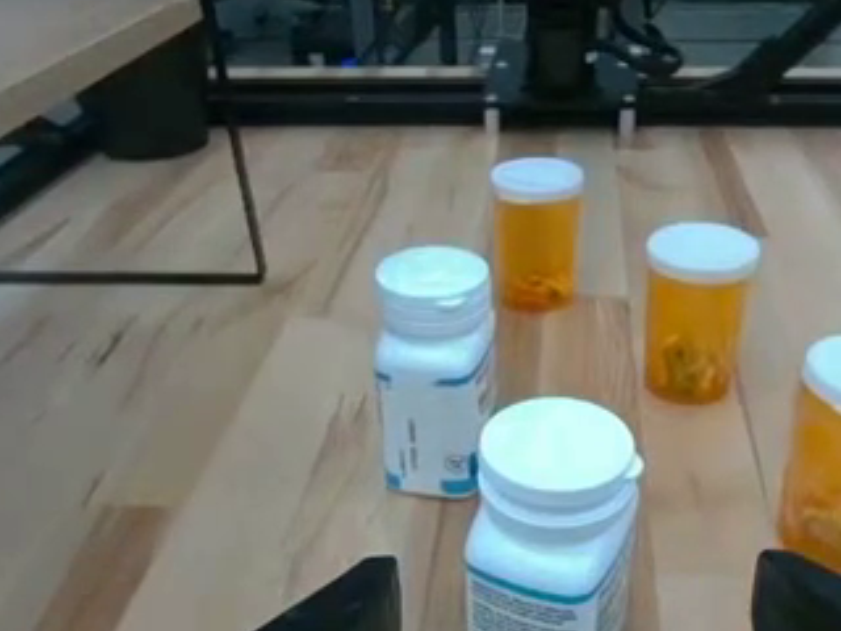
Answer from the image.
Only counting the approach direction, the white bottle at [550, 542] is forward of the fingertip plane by nine centimetres.
